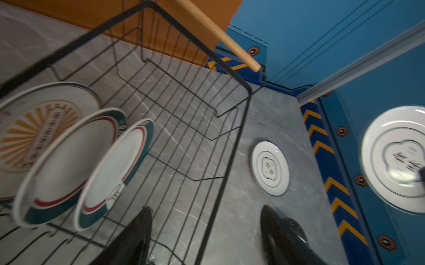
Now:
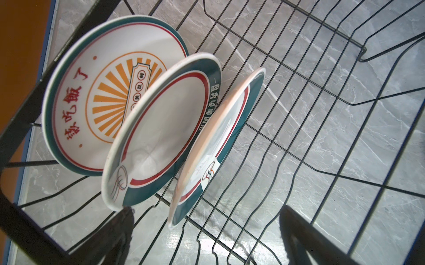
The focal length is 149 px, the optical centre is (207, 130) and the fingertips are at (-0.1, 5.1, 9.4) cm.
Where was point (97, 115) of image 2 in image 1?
[6, 144]
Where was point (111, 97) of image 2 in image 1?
[24, 131]
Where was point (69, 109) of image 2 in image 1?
out of view
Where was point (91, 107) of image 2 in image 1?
[3, 137]
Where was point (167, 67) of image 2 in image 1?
[80, 110]
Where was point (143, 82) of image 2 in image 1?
[57, 120]
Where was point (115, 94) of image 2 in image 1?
[28, 129]
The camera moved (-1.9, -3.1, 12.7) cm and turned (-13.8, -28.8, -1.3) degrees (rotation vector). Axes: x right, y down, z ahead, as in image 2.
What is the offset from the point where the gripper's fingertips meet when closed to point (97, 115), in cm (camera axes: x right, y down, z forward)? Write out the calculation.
Same point in image 1: (6, 144)
Lens distortion: small
With the camera's turn undone = (6, 144) rotated by (13.8, 28.8, 1.3) degrees = (138, 106)
Shift in x = 138 - 97 = 41 px
Pixels from centre = 138 - 207 = -69 px
Depth = (focal length * move right - pixels from centre * move ahead) / shift = (149 * (-1.9) - (-69) * 12.7) / 41 = (-283.1 - (-876.3)) / 41 = 593.2 / 41 = 14.5 cm
Right of the camera: about -10.7 cm
Down from the camera: about -1.3 cm
Offset = (right, down, depth) - fingertips = (-10.7, -1.3, 14.5) - (-0.1, 5.1, 9.4) = (-10.6, -6.4, 5.1) cm
Would closing now pinch that exact spot? no
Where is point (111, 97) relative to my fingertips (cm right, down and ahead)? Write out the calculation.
Same point in image 1: (24, 131)
Lens distortion: small
With the camera's turn undone = (24, 131) rotated by (13.8, 28.8, 1.3) degrees = (145, 97)
Shift in x = 145 - 111 = 34 px
Pixels from centre = 145 - 207 = -62 px
Depth = (focal length * move right - pixels from centre * move ahead) / shift = (149 * (-1.9) - (-62) * 12.7) / 34 = (-283.1 - (-787.4)) / 34 = 504.3 / 34 = 14.8 cm
Right of the camera: about -9.5 cm
Down from the camera: about -3.0 cm
Offset = (right, down, depth) - fingertips = (-9.5, -3.0, 14.8) - (-0.1, 5.1, 9.4) = (-9.4, -8.1, 5.4) cm
Would closing now pinch that exact spot? no
